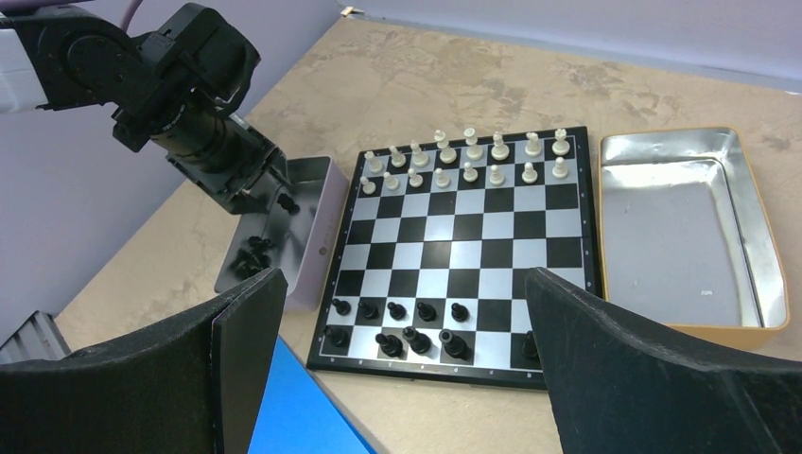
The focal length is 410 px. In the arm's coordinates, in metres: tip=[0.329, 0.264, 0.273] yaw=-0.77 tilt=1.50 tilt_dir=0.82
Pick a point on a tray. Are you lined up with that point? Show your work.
Tray: at (688, 254)
Spot straight below the gripper: (508, 410)
Error right in the picture ≈ 0.177 m
Error up in the picture ≈ 0.116 m
Picture right, in the arm's axes = (cos(yaw), sin(yaw)) = (cos(-0.77), sin(-0.77)) = (0.718, -0.696)
Picture up, in the arm's axes = (-sin(yaw), cos(yaw)) = (0.696, 0.718)
Move = error right · picture right + error up · picture up = 0.177 · (0.718, -0.696) + 0.116 · (0.696, 0.718) = (0.208, -0.040) m
Goal = tip + move = (0.329, 0.264) + (0.208, -0.040) = (0.537, 0.224) m
Length of the move = √(0.208² + (-0.040)²) = 0.212 m
Lined up (within 0.02 m)? 0.212 ≥ 0.02, so no
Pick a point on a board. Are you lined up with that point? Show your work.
Board: at (441, 246)
Spot straight below the gripper: (508, 410)
Error right in the picture ≈ -0.045 m
Error up in the picture ≈ 0.161 m
Picture right, in the arm's axes = (cos(yaw), sin(yaw)) = (cos(-0.77), sin(-0.77)) = (0.718, -0.696)
Picture up, in the arm's axes = (-sin(yaw), cos(yaw)) = (0.696, 0.718)
Move = error right · picture right + error up · picture up = -0.045 · (0.718, -0.696) + 0.161 · (0.696, 0.718) = (0.080, 0.147) m
Goal = tip + move = (0.329, 0.264) + (0.080, 0.147) = (0.409, 0.411) m
Length of the move = √(0.080² + 0.147²) = 0.167 m
Lined up (within 0.02 m)? 0.167 ≥ 0.02, so no
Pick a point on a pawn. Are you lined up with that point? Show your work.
Pawn: at (530, 174)
Spot straight below the gripper: (508, 410)
Error right in the picture ≈ 0.059 m
Error up in the picture ≈ 0.224 m
Picture right, in the arm's axes = (cos(yaw), sin(yaw)) = (cos(-0.77), sin(-0.77)) = (0.718, -0.696)
Picture up, in the arm's axes = (-sin(yaw), cos(yaw)) = (0.696, 0.718)
Move = error right · picture right + error up · picture up = 0.059 · (0.718, -0.696) + 0.224 · (0.696, 0.718) = (0.198, 0.120) m
Goal = tip + move = (0.329, 0.264) + (0.198, 0.120) = (0.527, 0.384) m
Length of the move = √(0.198² + 0.120²) = 0.232 m
Lined up (within 0.02 m)? 0.232 ≥ 0.02, so no
